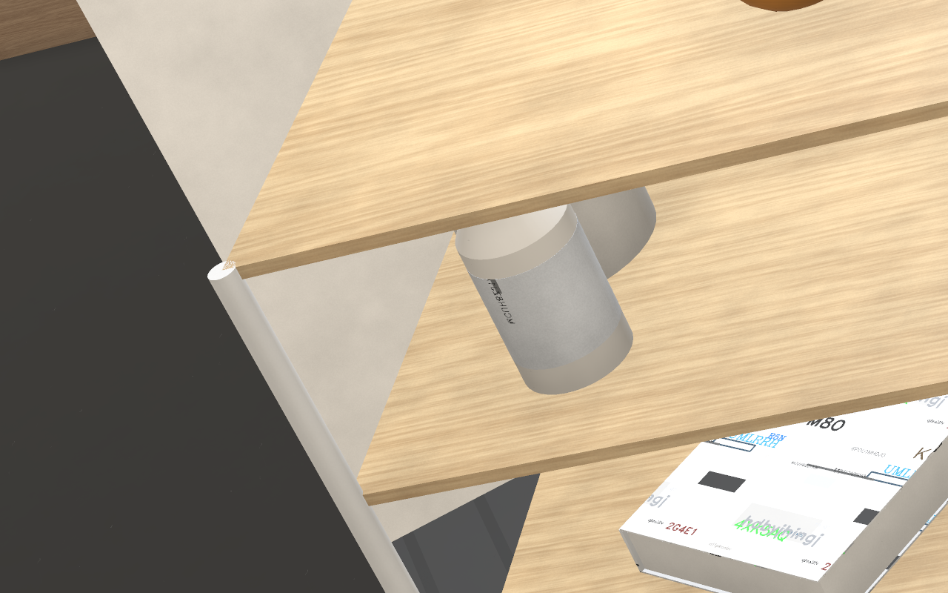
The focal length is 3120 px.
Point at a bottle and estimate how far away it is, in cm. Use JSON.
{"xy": [547, 298], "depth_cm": 139.2}
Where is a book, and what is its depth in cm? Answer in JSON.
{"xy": [798, 504], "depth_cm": 145.8}
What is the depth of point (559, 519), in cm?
158.0
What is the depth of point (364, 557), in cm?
333.2
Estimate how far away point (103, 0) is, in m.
1.776
